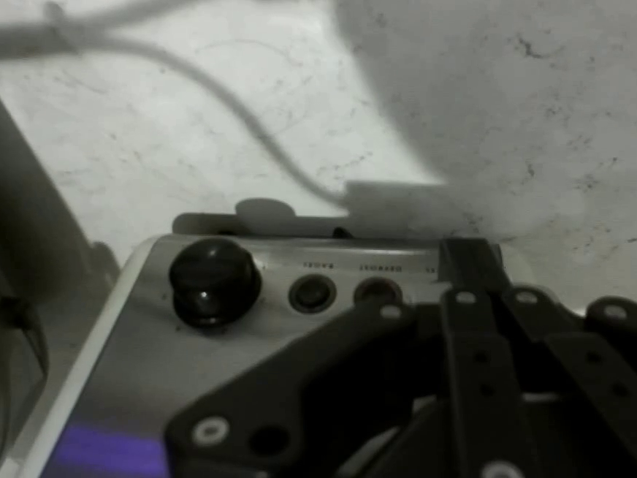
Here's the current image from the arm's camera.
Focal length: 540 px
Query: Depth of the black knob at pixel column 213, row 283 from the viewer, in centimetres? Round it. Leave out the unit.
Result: 17
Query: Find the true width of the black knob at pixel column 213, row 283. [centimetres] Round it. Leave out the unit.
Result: 3
